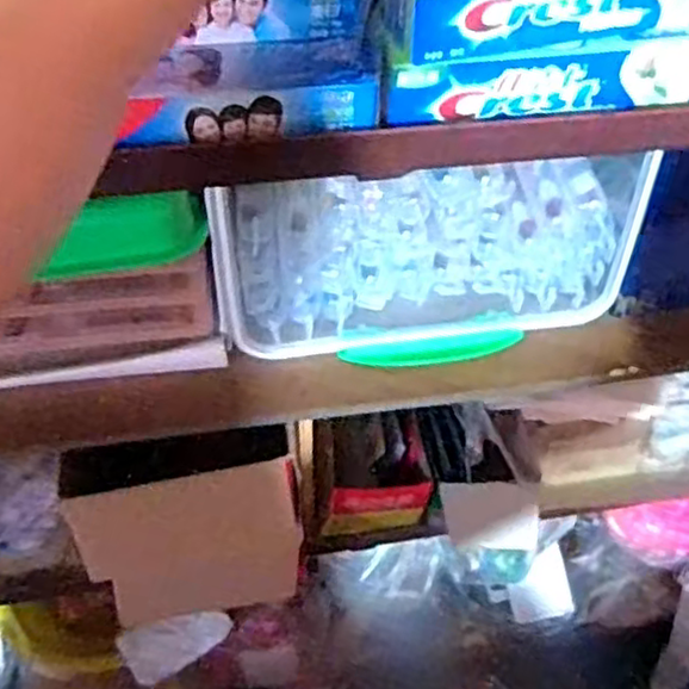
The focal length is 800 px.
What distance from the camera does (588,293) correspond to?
1.778ft

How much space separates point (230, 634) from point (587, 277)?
0.565 meters

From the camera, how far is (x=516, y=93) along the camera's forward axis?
351mm

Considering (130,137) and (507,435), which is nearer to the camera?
(130,137)

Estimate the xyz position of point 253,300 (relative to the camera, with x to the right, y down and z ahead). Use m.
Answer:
(-0.056, -0.028, 0.504)

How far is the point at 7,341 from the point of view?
500mm

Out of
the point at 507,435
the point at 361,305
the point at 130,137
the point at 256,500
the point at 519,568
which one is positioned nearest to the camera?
the point at 130,137

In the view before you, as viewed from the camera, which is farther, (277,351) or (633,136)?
(277,351)

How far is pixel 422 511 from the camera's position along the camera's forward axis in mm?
651

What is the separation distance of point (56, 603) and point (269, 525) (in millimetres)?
455

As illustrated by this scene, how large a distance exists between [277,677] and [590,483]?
17.85 inches

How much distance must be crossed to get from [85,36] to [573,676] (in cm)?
119.0

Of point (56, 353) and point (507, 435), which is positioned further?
point (507, 435)

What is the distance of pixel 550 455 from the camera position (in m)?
0.665

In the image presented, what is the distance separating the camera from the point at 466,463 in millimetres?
607

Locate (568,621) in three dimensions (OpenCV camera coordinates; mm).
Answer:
(296, 364, 1041)

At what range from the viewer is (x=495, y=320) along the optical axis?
55.6cm

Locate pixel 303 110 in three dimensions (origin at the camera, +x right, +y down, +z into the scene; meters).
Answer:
(-0.017, -0.100, 0.340)

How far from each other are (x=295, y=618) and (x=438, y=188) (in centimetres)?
59.1

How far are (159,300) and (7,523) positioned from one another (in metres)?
0.281

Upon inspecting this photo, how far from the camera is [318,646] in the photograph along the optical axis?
970 mm

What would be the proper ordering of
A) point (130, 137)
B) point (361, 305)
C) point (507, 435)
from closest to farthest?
point (130, 137) < point (361, 305) < point (507, 435)

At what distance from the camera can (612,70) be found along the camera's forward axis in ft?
1.151
